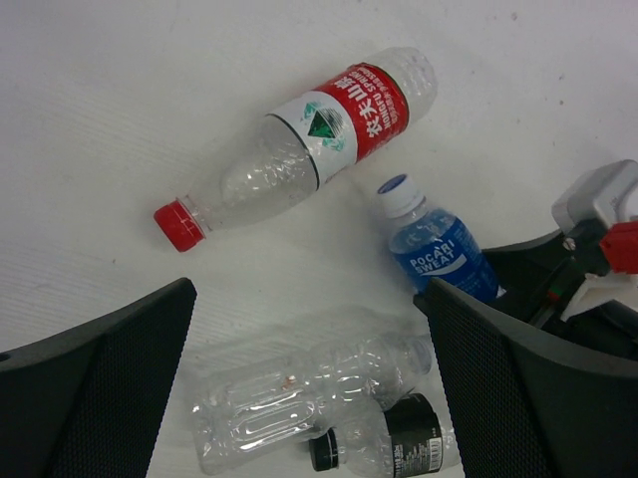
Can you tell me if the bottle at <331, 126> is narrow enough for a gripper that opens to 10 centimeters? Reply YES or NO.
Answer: YES
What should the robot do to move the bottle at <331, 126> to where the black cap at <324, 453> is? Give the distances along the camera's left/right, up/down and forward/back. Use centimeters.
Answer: Left 0.5 centimeters; down 24.4 centimeters; forward 4.9 centimeters
